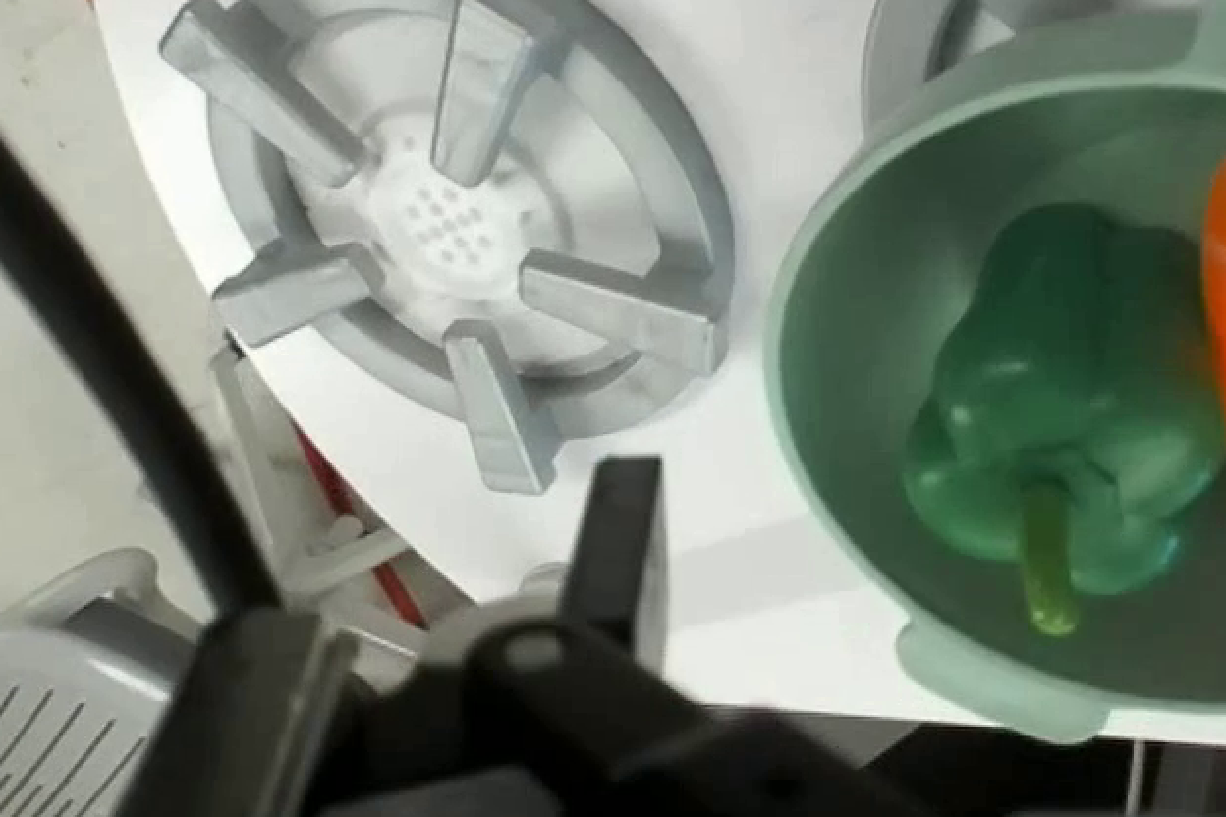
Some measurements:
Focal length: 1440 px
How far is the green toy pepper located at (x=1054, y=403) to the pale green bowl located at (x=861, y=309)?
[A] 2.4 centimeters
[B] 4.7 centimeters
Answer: B
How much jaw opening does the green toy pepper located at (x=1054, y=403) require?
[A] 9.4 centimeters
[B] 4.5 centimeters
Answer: B
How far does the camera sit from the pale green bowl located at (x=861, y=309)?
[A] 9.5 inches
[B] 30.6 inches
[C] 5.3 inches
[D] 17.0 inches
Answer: A
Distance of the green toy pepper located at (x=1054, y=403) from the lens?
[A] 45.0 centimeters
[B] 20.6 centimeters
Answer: B
